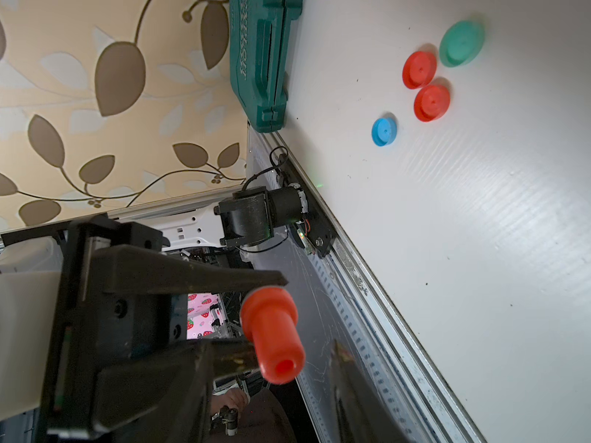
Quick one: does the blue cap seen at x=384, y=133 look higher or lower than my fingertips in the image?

higher

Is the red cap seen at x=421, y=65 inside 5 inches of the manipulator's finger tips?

nope

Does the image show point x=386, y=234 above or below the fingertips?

above

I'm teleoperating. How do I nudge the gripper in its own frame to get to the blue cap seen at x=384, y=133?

right by 4.3 inches; up by 1.9 inches; forward by 7.4 inches

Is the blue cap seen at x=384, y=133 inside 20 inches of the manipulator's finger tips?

yep

